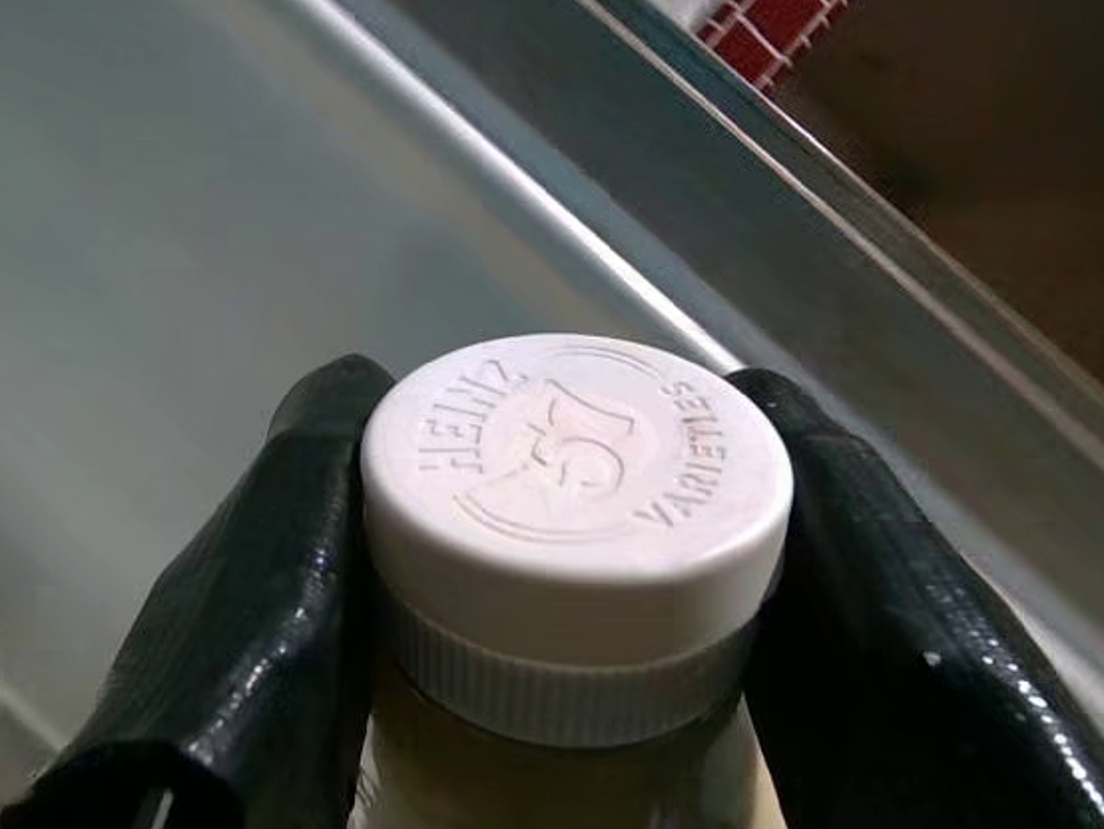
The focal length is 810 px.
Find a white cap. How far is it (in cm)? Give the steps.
Location: (582, 493)
Opposite edges: (371, 541), (782, 541)
Apparent span = 782 - 371 = 411 px
Real span ≈ 3.3 cm
Depth = focal length * real span / apparent span = 810 * 3.3 / 411 = 6.5 cm
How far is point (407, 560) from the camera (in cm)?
6.4
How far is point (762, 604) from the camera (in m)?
0.066
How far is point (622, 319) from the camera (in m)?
0.152
